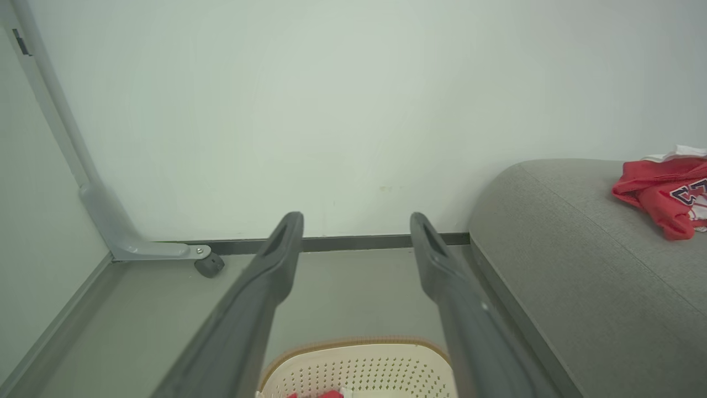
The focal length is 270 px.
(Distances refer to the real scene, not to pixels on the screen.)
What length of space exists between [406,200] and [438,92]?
274 millimetres

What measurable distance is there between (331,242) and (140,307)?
46.1cm

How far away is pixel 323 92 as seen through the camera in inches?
20.85

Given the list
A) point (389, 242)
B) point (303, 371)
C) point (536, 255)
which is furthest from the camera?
point (389, 242)

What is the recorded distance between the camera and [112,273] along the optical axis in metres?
0.602

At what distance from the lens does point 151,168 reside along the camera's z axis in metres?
0.557

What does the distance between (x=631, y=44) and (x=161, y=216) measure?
44.91 inches

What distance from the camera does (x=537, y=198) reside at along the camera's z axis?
21.28 inches

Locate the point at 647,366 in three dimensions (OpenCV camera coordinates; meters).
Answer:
(0.403, 0.218, 0.342)

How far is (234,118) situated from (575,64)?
73.6cm

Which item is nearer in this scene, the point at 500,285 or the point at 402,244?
the point at 500,285

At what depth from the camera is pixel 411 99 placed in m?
0.565

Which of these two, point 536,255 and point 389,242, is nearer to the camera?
point 536,255

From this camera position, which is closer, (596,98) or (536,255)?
(536,255)

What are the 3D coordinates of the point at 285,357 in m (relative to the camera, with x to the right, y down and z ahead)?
(-0.101, 0.215, 0.384)

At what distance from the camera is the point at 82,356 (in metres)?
0.471

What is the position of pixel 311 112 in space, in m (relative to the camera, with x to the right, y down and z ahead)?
(-0.089, -0.197, 0.548)

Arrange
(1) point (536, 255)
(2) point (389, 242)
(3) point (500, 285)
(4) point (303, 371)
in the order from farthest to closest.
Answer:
(2) point (389, 242) > (3) point (500, 285) > (1) point (536, 255) > (4) point (303, 371)

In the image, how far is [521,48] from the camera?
21.06 inches

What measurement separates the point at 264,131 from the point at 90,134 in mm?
335

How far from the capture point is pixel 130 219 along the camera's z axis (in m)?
0.616

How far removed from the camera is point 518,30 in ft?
1.686

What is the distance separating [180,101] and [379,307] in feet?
1.979
